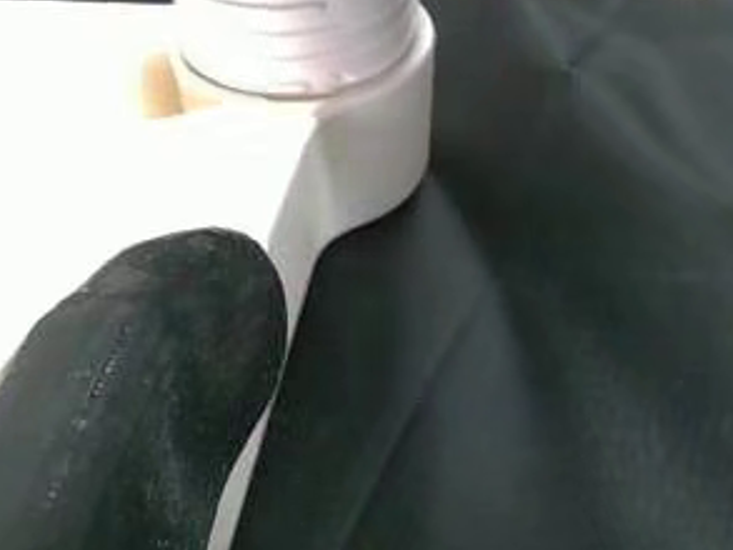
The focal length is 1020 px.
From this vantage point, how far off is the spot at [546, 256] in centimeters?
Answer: 25.7cm
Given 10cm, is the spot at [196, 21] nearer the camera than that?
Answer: no
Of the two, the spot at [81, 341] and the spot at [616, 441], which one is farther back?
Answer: the spot at [616, 441]
